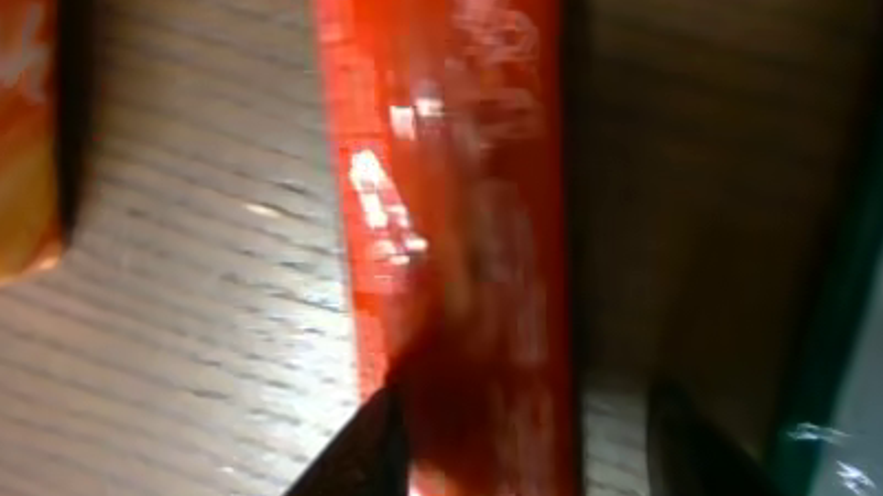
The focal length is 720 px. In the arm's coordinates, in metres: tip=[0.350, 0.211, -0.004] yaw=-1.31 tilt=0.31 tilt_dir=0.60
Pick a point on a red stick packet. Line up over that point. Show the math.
Red stick packet: pixel (461, 120)
Going straight down, the gripper lands at: (506, 444)
Offset right in the image ~ -0.005 m
Offset up in the image ~ 0.043 m
Image right, in the arm's axes = (cos(yaw), sin(yaw)) = (cos(-1.31), sin(-1.31)) = (0.258, -0.966)
Image up, in the arm's axes = (-sin(yaw), cos(yaw)) = (0.966, 0.258)
Move = offset right * image right + offset up * image up = -0.005 * (0.258, -0.966) + 0.043 * (0.966, 0.258) = (0.040, 0.016) m
New position = tip + move = (0.350, 0.211) + (0.040, 0.016) = (0.390, 0.227) m
Length of the move = sqrt(0.040**2 + 0.016**2) = 0.043 m
Already lined up (within 0.02 m)? 0.043 >= 0.02, so no
